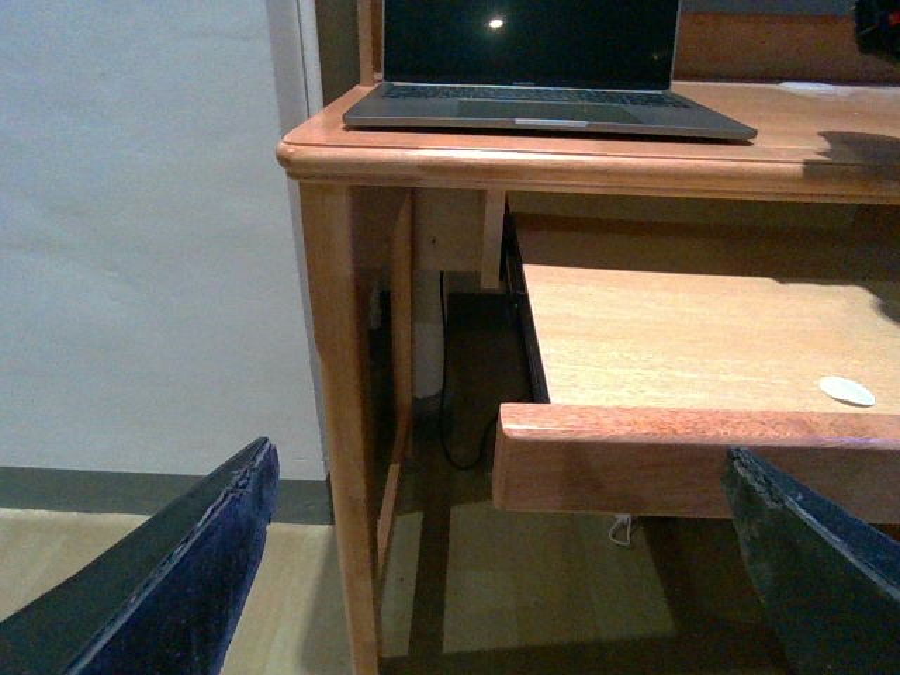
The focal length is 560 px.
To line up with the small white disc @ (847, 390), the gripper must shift right.
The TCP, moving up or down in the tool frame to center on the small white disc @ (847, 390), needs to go 9 cm down.
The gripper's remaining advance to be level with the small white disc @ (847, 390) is 16 cm.
